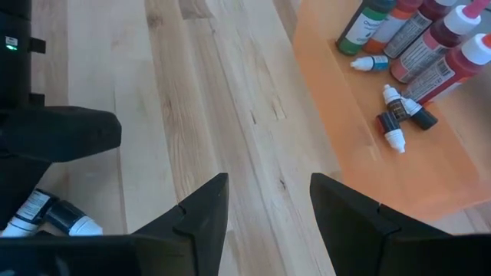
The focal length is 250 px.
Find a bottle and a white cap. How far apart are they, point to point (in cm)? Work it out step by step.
Bottle: pixel (464, 60), depth: about 24.4 cm
White cap: pixel (476, 50), depth: about 23.5 cm
Offset across the image: about 0.7 cm
Depth offset = 24.4 - 23.5 = 0.9 cm
Straight-line distance = sqrt(offset across the image^2 + depth offset^2) = sqrt(0.7^2 + 0.9^2) = 1.1 cm
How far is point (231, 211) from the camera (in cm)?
22.9
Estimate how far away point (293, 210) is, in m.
0.238
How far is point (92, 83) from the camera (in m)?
0.260
